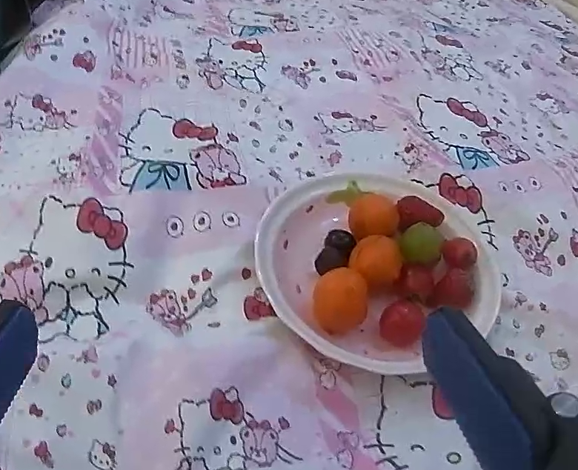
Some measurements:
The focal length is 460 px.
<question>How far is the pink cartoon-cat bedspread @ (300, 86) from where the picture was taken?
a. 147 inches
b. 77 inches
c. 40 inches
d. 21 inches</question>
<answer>d</answer>
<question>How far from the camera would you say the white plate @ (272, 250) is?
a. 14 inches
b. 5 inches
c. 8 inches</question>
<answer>a</answer>
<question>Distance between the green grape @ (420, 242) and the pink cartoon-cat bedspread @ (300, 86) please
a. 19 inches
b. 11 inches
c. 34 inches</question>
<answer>b</answer>
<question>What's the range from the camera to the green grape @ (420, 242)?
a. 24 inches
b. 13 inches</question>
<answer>b</answer>
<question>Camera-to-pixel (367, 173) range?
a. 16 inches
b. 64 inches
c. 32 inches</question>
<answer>a</answer>
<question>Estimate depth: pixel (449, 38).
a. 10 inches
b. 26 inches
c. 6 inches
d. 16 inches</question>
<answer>b</answer>
